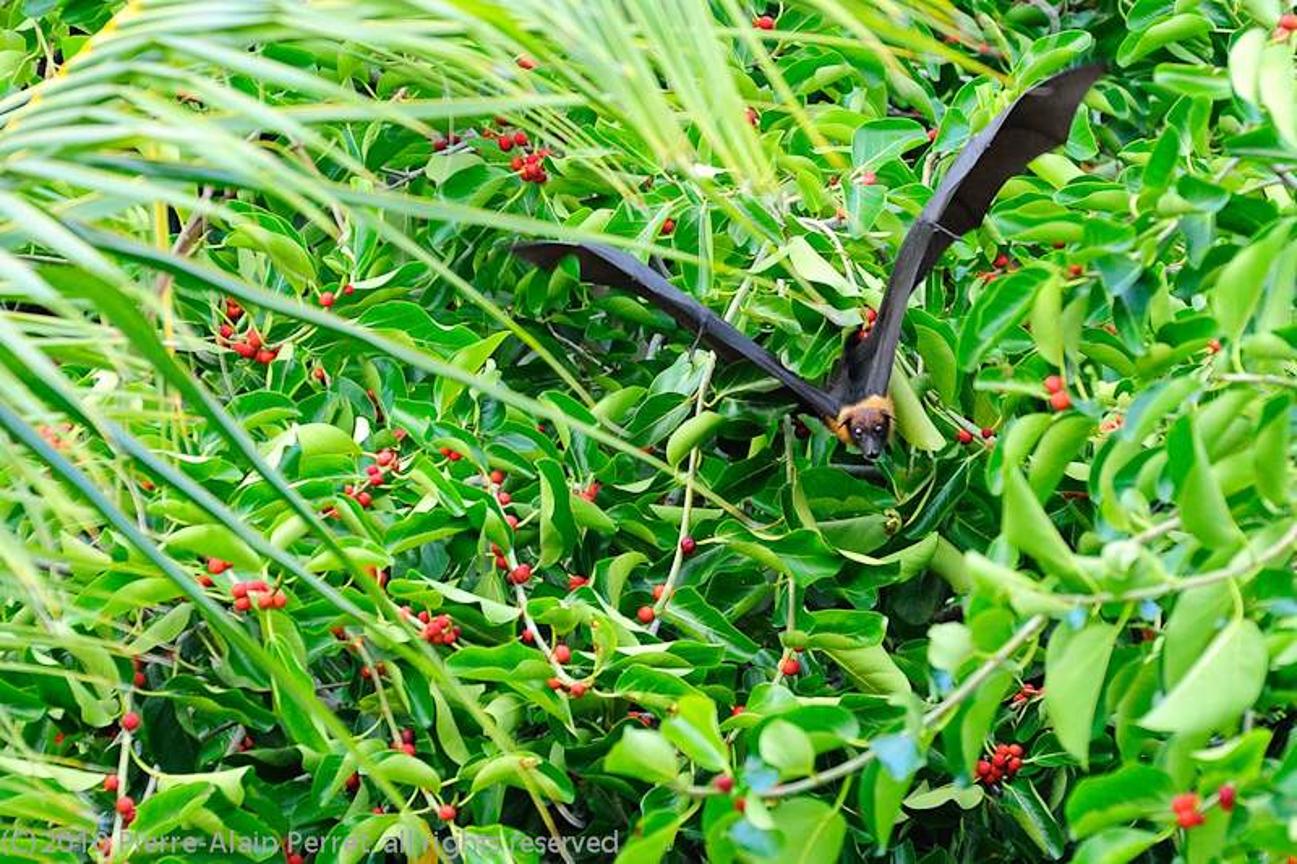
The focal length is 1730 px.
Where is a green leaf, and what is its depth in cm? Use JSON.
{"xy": [1077, 683], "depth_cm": 171.8}
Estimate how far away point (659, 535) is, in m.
2.563
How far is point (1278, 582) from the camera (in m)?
1.742
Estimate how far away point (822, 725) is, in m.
1.882
